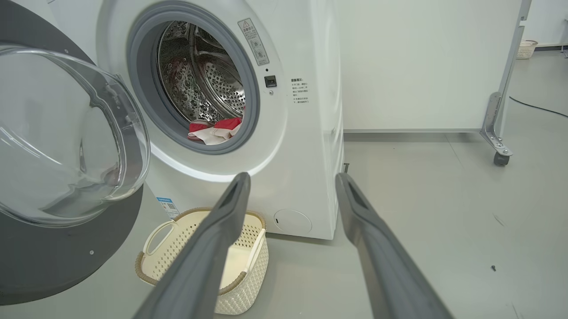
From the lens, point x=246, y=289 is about 467 millimeters away.
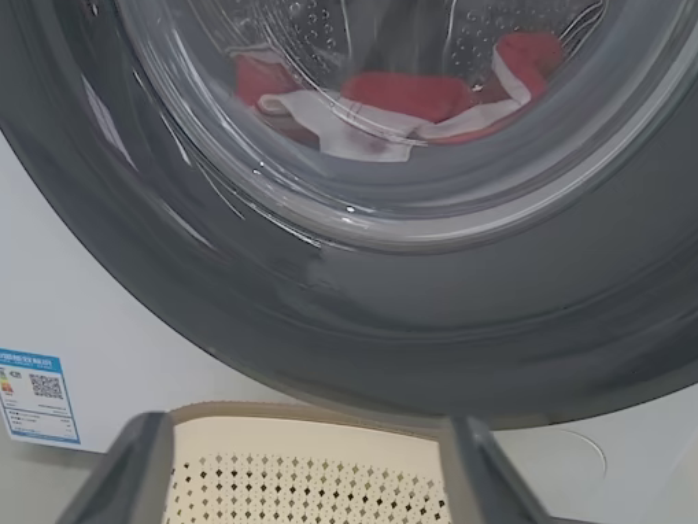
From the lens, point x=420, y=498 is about 514 millimeters away.
